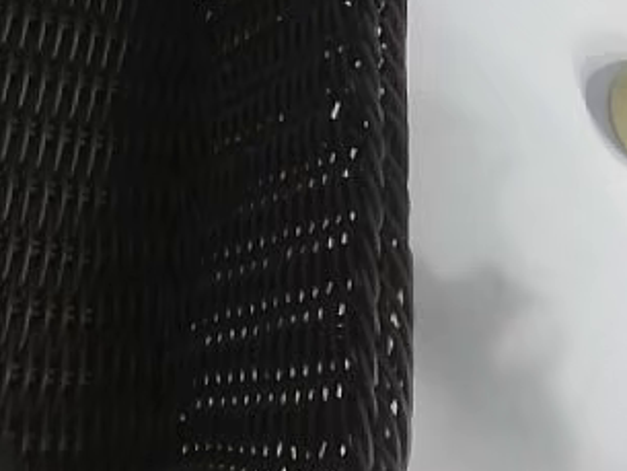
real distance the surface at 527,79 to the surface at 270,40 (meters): 0.15
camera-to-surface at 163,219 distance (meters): 0.40
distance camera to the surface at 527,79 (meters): 0.49
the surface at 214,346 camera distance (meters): 0.38
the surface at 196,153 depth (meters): 0.41
